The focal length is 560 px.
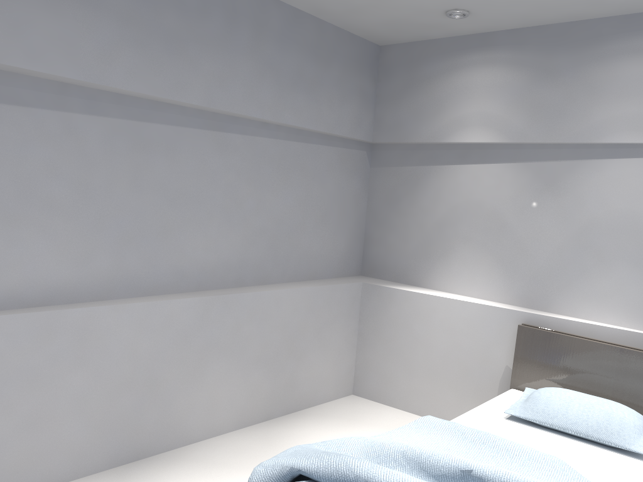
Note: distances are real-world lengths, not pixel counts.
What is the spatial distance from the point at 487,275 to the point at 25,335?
2.89 m

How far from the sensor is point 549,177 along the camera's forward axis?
3.64 meters

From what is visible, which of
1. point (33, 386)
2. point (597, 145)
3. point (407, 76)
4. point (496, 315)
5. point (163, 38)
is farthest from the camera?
point (407, 76)

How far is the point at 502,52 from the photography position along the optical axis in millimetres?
3754

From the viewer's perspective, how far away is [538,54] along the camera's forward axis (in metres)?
3.61

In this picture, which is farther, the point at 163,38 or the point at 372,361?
the point at 372,361

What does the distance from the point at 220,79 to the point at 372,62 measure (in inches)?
60.9

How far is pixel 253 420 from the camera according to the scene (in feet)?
12.1

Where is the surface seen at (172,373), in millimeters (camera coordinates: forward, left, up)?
(3203, 854, -764)

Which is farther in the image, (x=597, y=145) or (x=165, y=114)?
(x=597, y=145)

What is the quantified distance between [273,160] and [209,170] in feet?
1.77

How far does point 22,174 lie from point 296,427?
2262 mm

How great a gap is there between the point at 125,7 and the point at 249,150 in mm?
1160

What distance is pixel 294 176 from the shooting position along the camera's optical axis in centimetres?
395

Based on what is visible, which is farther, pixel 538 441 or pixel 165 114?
pixel 165 114

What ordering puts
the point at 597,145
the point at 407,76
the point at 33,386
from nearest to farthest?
the point at 33,386 < the point at 597,145 < the point at 407,76

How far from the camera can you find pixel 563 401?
296 centimetres

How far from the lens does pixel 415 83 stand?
4.19 metres

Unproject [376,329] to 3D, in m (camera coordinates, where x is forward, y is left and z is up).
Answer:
(4.26, -0.42, -0.67)

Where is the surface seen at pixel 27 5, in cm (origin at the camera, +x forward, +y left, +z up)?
(239, 126, 101)

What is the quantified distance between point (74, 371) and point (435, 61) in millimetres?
3132

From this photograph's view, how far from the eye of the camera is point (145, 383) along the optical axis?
309cm

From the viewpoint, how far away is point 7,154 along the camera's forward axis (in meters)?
2.55
